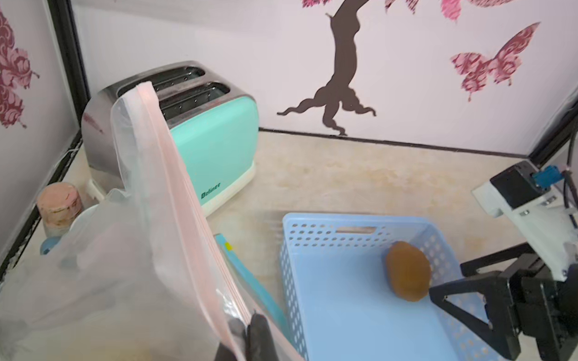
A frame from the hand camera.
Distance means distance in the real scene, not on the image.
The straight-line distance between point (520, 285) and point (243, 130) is 36 cm.
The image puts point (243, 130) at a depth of 49 cm.
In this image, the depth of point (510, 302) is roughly 29 cm.
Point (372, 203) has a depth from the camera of 66 cm.
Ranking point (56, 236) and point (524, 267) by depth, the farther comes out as point (56, 236).
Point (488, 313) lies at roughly 30 cm from the camera.
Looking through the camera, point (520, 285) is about 30 cm away.
